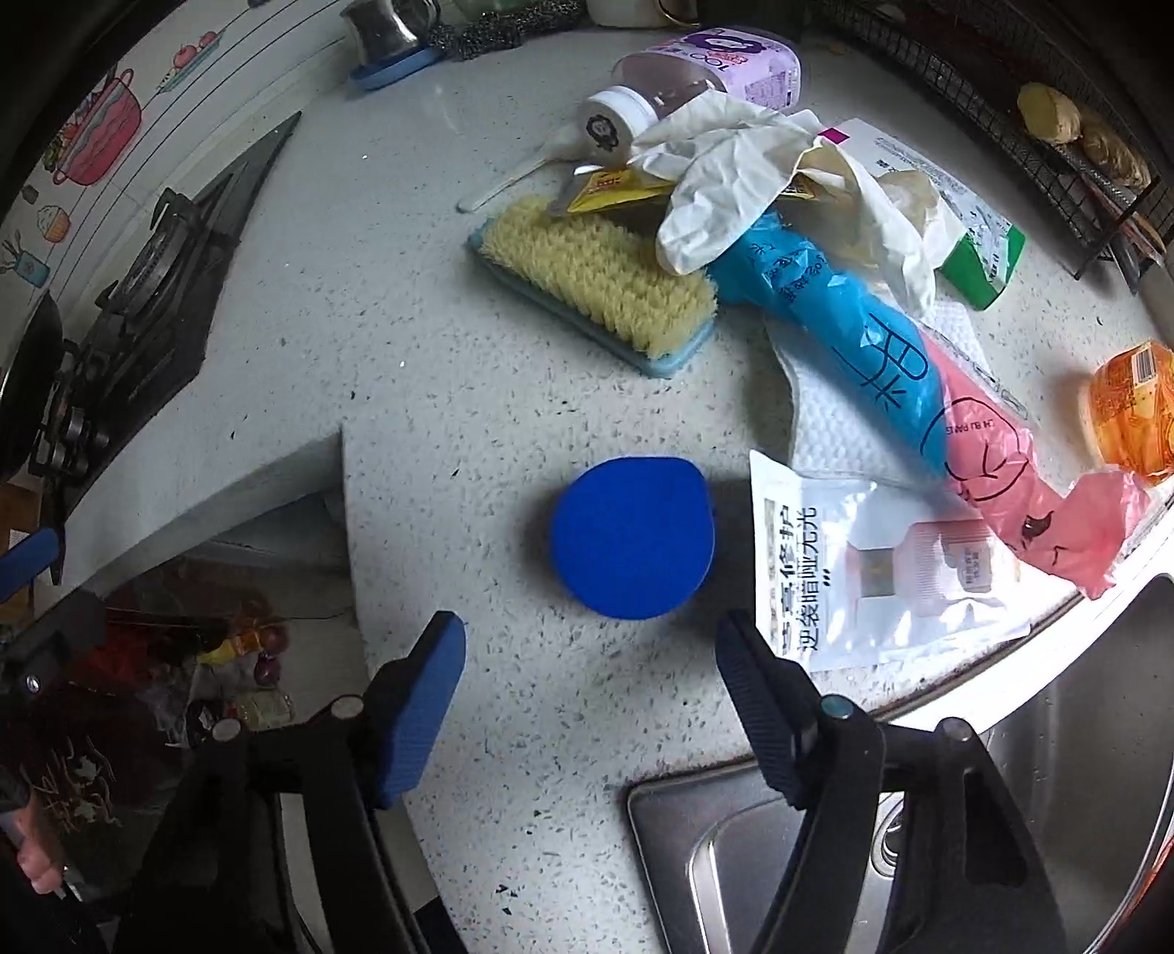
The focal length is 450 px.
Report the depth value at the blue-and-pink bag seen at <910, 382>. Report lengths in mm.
112 millimetres.
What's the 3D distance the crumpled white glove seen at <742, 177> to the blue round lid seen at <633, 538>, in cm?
It's about 12.4 centimetres.
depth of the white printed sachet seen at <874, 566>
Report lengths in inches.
The white printed sachet seen at <874, 566> sits about 5.1 inches away.
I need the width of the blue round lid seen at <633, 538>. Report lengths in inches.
Maybe 1.7 inches.
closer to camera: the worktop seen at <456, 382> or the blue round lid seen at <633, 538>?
It's the blue round lid.
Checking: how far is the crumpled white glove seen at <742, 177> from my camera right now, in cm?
About 11.4 centimetres from the camera.
